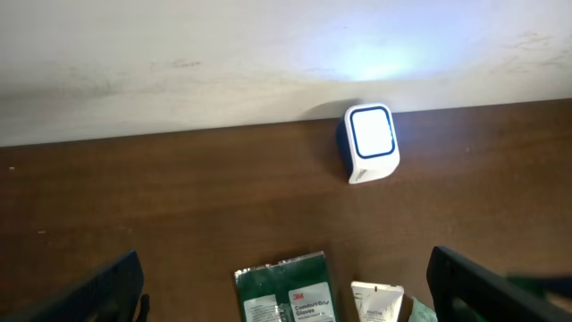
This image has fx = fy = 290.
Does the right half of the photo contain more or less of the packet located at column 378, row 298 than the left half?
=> more
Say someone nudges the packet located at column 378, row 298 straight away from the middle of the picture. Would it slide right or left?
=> right
